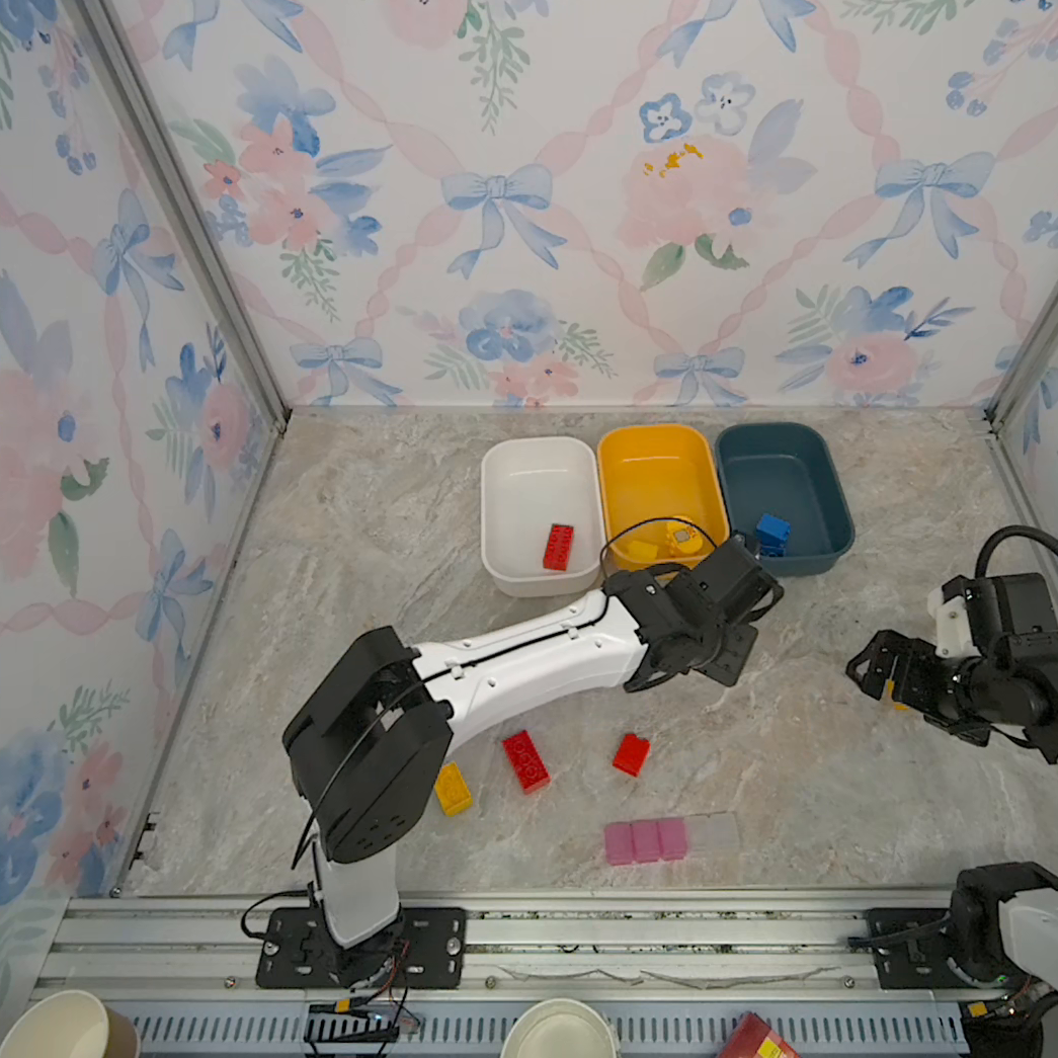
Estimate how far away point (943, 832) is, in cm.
83.1
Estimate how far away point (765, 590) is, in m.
0.664
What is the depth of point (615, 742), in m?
0.887
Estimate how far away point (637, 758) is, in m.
0.873
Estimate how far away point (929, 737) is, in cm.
89.9
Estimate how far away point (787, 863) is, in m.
0.810
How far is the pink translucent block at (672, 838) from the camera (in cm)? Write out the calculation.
Opposite edges: (604, 843), (740, 833)
Actual span ~ 14.8 cm
Apparent span = sqrt((740 - 604)**2 + (843 - 833)**2) = 136 px
Focal length ~ 760 px
Depth = focal length * actual span / apparent span = 760 * 14.8 / 136 = 82.7 cm
